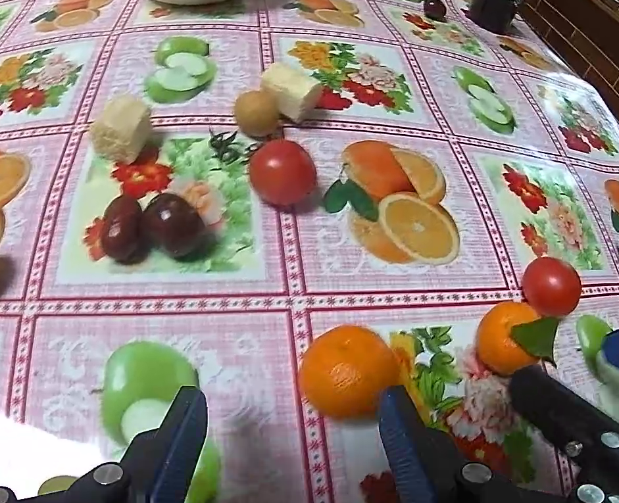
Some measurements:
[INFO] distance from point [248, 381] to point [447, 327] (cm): 10
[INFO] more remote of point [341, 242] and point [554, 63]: point [554, 63]
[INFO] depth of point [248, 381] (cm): 15
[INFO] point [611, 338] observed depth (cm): 16
